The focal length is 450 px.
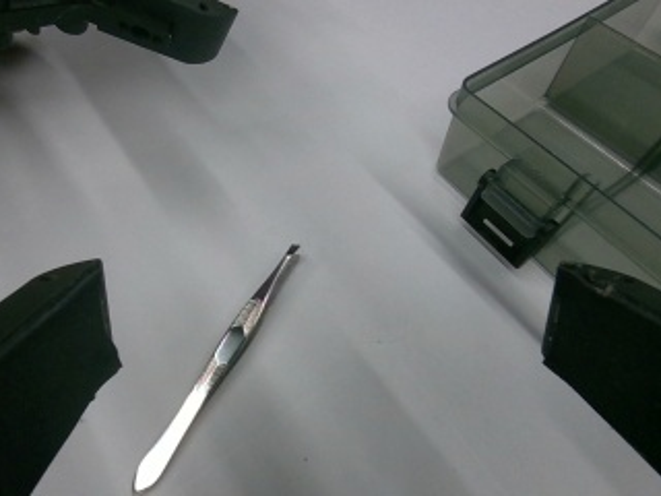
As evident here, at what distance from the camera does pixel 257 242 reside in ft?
0.536

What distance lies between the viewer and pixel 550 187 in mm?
135

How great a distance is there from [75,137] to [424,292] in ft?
0.523

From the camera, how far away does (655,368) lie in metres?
0.072

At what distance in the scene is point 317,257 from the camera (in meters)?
0.161

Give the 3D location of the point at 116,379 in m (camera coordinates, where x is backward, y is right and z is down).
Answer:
(-0.136, -0.068, 0.042)

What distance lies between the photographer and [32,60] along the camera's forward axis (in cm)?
21.0

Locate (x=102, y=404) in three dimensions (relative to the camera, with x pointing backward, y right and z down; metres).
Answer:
(-0.132, -0.070, 0.048)

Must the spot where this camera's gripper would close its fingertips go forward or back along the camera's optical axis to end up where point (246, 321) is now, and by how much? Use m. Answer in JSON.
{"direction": "forward", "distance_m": 0.033}

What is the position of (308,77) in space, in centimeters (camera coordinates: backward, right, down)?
(-20.9, -1.0, -8.0)

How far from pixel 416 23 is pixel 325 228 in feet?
0.432

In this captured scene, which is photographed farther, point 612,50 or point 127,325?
point 612,50

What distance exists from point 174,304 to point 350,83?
12.8cm

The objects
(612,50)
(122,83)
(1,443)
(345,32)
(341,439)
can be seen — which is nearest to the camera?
(1,443)

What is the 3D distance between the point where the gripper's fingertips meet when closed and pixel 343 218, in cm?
6.1

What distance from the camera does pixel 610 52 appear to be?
0.168 metres

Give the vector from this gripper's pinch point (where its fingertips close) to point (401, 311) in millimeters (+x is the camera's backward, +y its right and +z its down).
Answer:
(-40, 25, 15)

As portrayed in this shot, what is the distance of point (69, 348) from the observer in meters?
0.070

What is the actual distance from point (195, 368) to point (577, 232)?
0.401 ft

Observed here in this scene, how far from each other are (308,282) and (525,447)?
0.266 feet

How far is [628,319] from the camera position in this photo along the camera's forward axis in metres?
0.076

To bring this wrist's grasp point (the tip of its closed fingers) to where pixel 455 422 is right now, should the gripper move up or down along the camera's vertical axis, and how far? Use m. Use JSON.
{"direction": "down", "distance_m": 0.045}

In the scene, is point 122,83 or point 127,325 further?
point 122,83

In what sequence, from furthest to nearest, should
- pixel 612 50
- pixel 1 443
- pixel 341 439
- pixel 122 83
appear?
1. pixel 122 83
2. pixel 612 50
3. pixel 341 439
4. pixel 1 443

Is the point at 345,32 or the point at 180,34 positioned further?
the point at 345,32

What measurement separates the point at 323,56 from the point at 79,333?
18.4 centimetres

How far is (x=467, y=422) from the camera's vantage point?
136 millimetres
